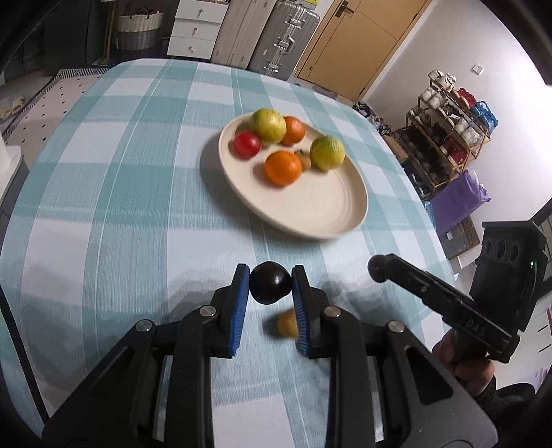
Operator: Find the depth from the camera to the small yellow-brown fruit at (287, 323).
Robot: roughly 0.143 meters
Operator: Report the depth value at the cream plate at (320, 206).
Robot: roughly 0.251 meters
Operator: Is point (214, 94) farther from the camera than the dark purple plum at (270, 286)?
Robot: yes
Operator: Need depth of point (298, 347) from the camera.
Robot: roughly 0.154 meters
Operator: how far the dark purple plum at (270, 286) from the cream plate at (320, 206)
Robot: roughly 0.159 meters
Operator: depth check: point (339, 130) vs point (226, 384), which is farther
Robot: point (339, 130)
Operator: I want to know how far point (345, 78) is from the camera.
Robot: roughly 1.966 meters
